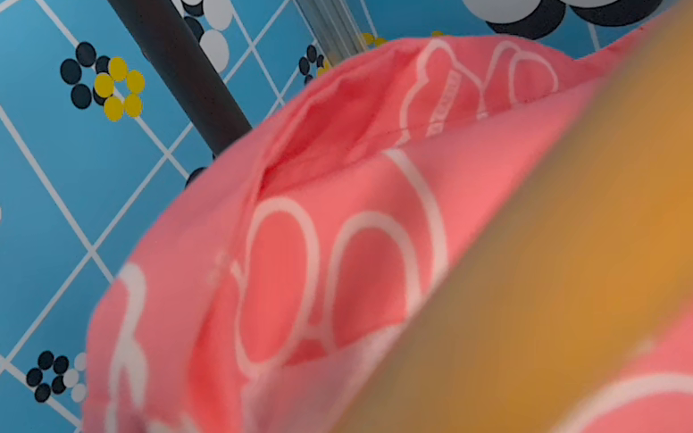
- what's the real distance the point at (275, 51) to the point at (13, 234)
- Approximately 38 centimeters.
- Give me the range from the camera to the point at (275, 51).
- Approximately 70 centimeters.
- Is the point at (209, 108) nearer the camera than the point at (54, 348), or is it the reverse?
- The point at (209, 108).
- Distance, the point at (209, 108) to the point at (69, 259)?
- Approximately 28 centimeters.
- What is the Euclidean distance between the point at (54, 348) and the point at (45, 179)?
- Approximately 14 centimeters.
